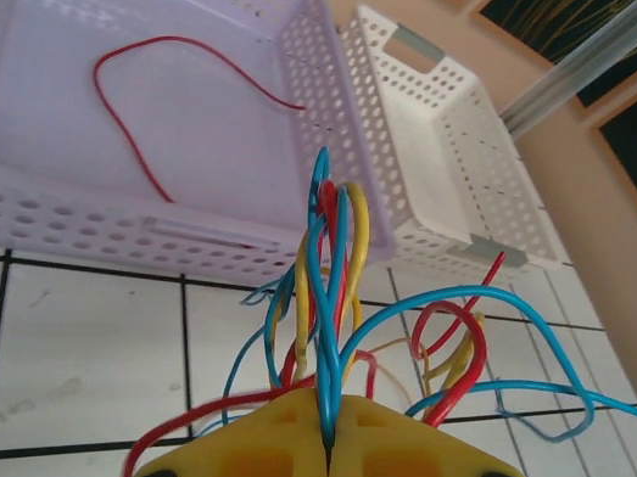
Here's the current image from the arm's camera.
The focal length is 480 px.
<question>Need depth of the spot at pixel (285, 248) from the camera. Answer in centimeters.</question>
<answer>The camera is 29.7 cm from the spot at pixel (285, 248).</answer>
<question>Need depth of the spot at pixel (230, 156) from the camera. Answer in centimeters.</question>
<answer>The camera is 39.6 cm from the spot at pixel (230, 156).</answer>
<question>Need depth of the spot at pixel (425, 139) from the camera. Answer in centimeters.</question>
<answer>The camera is 62.0 cm from the spot at pixel (425, 139).</answer>
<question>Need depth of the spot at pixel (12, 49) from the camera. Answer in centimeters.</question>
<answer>The camera is 32.6 cm from the spot at pixel (12, 49).</answer>
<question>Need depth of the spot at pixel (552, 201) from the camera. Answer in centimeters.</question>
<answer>The camera is 80.5 cm from the spot at pixel (552, 201).</answer>
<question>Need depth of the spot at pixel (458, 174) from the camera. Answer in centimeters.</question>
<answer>The camera is 60.2 cm from the spot at pixel (458, 174).</answer>
